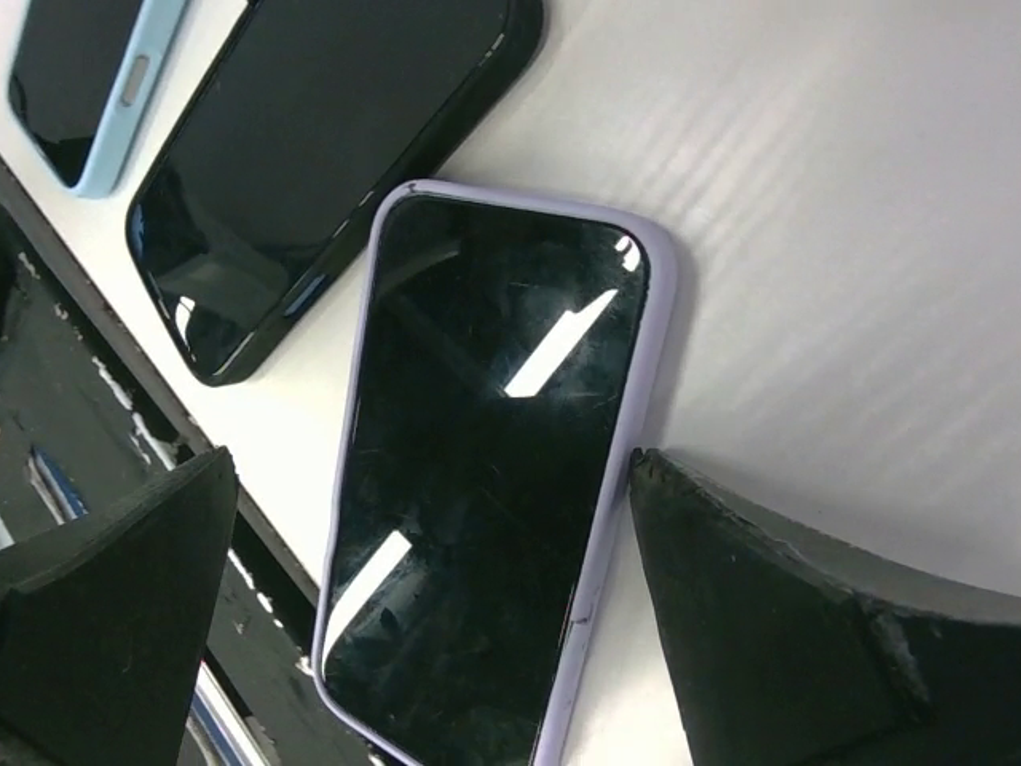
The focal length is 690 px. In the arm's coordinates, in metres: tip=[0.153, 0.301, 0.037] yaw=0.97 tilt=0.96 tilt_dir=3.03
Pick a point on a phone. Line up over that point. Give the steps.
Phone: pixel (519, 283)
Going straight down, the gripper lands at: (477, 449)
Error right in the picture ≈ 0.011 m
Error up in the picture ≈ 0.039 m
Picture right, in the arm's axes = (cos(yaw), sin(yaw)) = (cos(0.97), sin(0.97)) = (0.565, 0.825)
Picture up, in the arm's axes = (-sin(yaw), cos(yaw)) = (-0.825, 0.565)
Move = error right * picture right + error up * picture up = 0.011 * (0.565, 0.825) + 0.039 * (-0.825, 0.565) = (-0.026, 0.031) m
Goal = tip + move = (0.153, 0.301) + (-0.026, 0.031) = (0.127, 0.332) m
Distance to move = sqrt((-0.026)^2 + 0.031^2) = 0.040 m
Lined up to begin with (within 0.02 m)? 0.040 >= 0.02, so no
